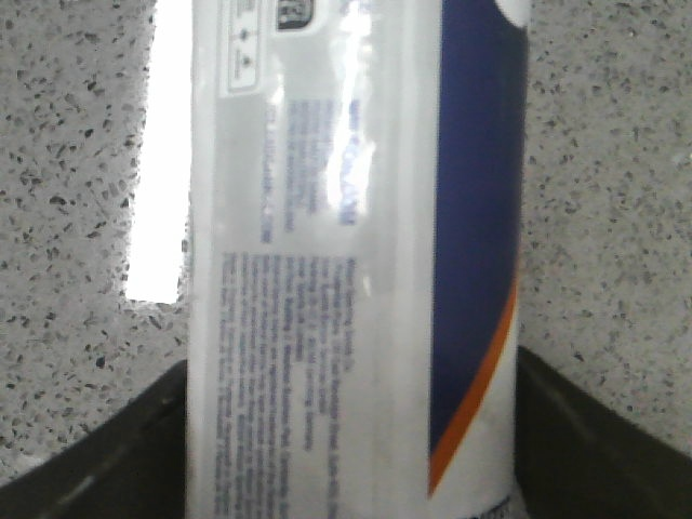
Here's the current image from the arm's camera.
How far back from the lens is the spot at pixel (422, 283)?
approx. 8.3 cm
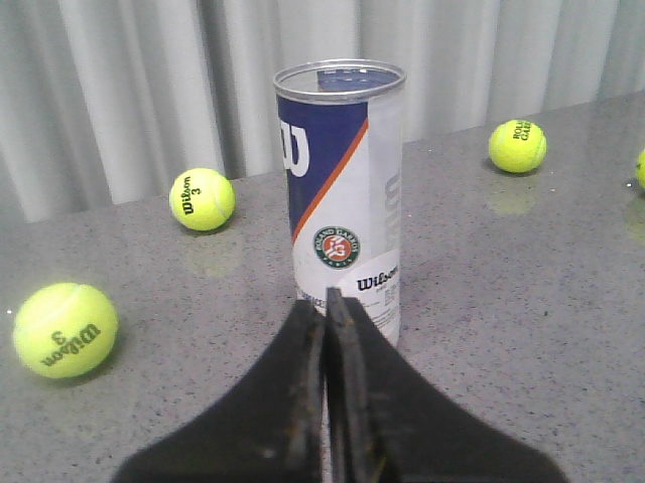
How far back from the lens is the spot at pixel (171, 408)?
approx. 33.6 cm
